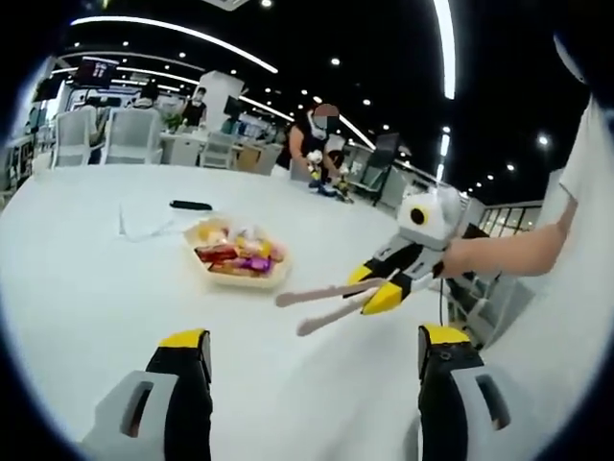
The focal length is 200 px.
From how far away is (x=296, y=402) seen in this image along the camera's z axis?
162 mm

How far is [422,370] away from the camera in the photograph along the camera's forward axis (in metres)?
0.072

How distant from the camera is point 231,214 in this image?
525 mm

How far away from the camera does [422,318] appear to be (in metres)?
0.401

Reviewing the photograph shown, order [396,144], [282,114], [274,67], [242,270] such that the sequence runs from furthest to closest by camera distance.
[282,114]
[274,67]
[396,144]
[242,270]

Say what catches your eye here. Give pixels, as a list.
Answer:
- person (321, 144)

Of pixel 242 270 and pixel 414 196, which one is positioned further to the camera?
pixel 242 270

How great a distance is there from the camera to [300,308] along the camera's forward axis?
30.9 cm

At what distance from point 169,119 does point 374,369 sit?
326.1 cm

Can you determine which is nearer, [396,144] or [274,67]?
[396,144]

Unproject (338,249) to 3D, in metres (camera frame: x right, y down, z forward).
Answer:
(0.081, 0.040, 0.593)

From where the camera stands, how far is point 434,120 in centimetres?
315.1

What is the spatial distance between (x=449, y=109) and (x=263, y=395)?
13.991 feet

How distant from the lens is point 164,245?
29.6 centimetres

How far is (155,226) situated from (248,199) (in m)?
0.395

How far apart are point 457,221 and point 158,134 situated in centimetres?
193.4

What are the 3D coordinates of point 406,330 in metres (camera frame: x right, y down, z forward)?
(0.190, 0.189, 0.340)

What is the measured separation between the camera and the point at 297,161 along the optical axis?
1.427 meters
